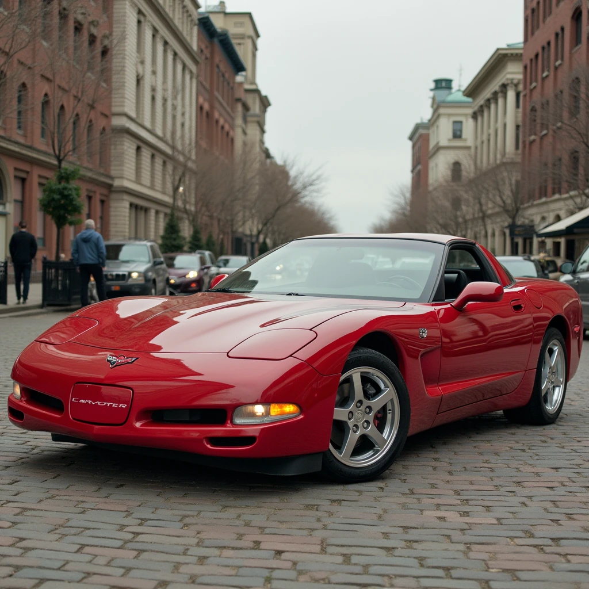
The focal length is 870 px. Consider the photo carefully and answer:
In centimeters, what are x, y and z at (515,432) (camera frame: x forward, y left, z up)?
(628, -160, -99)

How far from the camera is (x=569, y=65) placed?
46.6 meters

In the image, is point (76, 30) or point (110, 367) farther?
point (76, 30)

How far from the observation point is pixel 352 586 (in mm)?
3051

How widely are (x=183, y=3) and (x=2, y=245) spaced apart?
1414 inches

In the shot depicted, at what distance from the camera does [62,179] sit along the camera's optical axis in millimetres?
24438

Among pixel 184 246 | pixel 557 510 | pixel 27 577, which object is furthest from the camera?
pixel 184 246

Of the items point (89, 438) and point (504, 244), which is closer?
point (89, 438)

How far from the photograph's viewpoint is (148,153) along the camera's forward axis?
175ft

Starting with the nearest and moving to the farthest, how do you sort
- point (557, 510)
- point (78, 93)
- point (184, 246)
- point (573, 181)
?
point (557, 510), point (78, 93), point (573, 181), point (184, 246)

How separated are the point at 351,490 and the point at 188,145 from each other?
50.1 meters

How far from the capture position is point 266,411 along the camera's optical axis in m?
4.05

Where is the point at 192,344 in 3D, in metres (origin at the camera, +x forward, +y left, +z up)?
(4.37, 0.51, -0.25)

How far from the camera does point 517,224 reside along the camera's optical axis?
164ft

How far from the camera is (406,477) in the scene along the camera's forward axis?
473cm

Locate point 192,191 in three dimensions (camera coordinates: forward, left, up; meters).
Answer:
(54.88, 6.44, 6.48)

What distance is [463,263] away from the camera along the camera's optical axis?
22.1 feet

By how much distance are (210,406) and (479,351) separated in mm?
2194

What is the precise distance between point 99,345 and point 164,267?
18.9 metres

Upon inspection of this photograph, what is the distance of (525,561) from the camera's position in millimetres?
3371

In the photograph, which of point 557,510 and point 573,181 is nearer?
point 557,510

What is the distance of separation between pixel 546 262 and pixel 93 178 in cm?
2596

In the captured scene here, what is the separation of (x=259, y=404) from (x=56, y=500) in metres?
1.06
